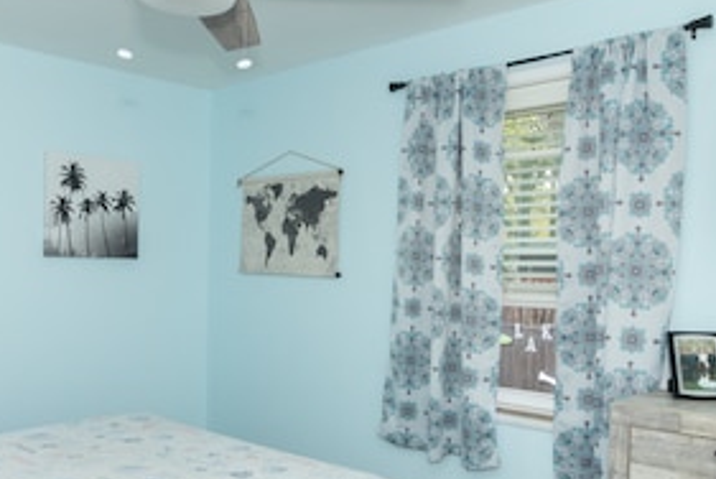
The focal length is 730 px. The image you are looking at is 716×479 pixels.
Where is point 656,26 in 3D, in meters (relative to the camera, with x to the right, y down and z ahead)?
(1.09, -0.77, 2.90)

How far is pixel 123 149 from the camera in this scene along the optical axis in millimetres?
4123

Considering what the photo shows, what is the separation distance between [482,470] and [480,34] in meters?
1.92

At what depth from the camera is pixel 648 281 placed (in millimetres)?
2757

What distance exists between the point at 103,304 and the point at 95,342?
22 centimetres

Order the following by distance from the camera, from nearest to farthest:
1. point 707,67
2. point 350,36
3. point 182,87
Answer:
point 707,67 < point 350,36 < point 182,87

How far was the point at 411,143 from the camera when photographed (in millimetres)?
3470

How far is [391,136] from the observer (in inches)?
144

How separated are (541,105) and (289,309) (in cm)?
171

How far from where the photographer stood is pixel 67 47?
12.1 ft

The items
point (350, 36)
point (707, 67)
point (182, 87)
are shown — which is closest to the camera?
point (707, 67)

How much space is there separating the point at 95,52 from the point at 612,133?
2.53 metres

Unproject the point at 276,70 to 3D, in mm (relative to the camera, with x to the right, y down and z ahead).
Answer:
(-463, -919, 4134)

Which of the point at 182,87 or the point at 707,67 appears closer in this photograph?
the point at 707,67

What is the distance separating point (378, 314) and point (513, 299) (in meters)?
0.71

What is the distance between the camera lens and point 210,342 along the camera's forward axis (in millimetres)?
4471

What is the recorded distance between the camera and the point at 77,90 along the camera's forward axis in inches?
155

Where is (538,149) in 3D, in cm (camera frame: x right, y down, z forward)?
(75, -37, 322)

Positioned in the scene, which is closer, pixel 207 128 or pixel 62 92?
pixel 62 92

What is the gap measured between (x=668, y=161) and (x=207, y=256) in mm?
2724

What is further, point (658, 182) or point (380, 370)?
point (380, 370)

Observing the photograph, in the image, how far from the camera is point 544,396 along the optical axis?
3.14 m

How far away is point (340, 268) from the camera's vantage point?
382 cm
